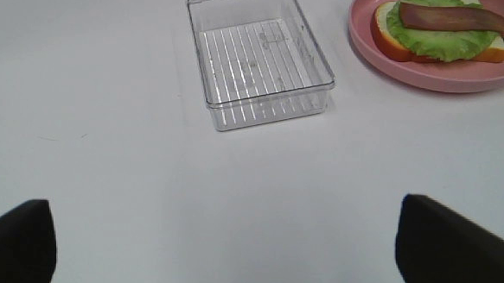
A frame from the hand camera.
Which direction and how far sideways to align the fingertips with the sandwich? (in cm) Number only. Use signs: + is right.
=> +20.7
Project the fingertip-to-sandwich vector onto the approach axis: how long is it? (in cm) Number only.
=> 38.1
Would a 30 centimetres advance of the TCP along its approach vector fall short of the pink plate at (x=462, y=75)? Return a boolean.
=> True
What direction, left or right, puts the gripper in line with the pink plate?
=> right
